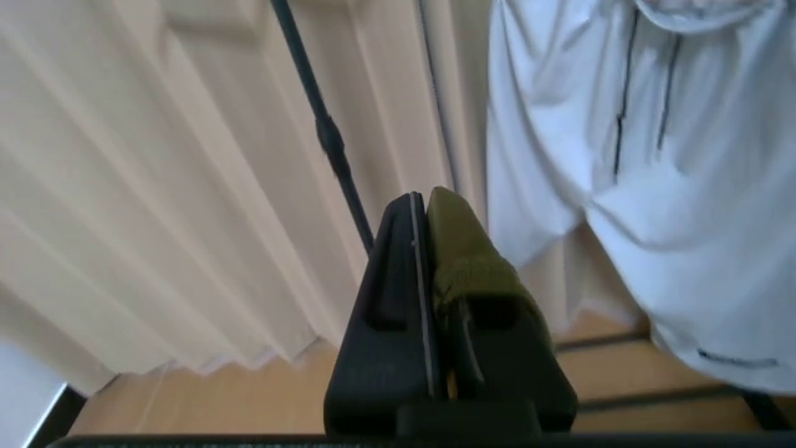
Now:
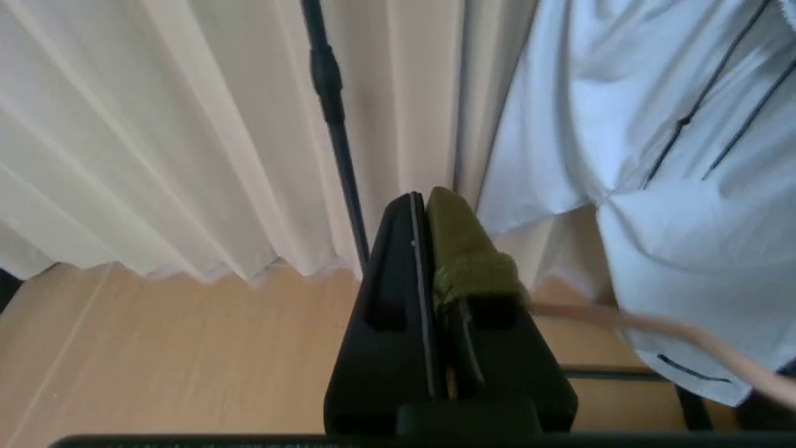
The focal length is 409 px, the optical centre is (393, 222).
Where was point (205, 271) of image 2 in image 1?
[252, 358]
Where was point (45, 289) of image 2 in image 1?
[107, 403]
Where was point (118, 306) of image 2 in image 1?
[175, 407]
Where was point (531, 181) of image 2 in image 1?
[527, 207]
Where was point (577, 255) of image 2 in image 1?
[600, 280]
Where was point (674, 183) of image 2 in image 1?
[638, 172]
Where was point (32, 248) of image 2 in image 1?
[99, 361]
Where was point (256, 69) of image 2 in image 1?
[279, 156]
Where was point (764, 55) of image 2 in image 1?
[652, 52]
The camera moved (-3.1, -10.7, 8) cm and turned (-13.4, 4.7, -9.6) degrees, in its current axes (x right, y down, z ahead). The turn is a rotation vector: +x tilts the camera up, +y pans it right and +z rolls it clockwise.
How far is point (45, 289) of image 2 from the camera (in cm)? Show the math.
Same point in image 1: (107, 403)
Lens distortion: small
With the camera's turn undone = (107, 403) rotated by (13.4, -4.7, 9.6) degrees = (55, 254)
Parallax in y = 254 − 289 = -35 px
Pixels from centre = 254 − 222 = 32 px
Depth = (focal length × move down − pixels from centre × move ahead) ÷ parallax = (409 × (-10.7) − 32 × 8) ÷ (-35) = (-4376.3 − 256) ÷ (-35) = -4632.3 ÷ (-35) = 132.4 cm
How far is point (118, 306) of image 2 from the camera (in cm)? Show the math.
Same point in image 1: (175, 407)
Lens distortion: small
With the camera's turn undone = (175, 407) rotated by (13.4, -4.7, 9.6) degrees = (126, 268)
Parallax in y = 268 − 306 = -38 px
Pixels from centre = 268 − 222 = 46 px
Depth = (focal length × move down − pixels from centre × move ahead) ÷ parallax = (409 × (-10.7) − 46 × 8) ÷ (-38) = (-4376.3 − 368) ÷ (-38) = -4744.3 ÷ (-38) = 124.9 cm
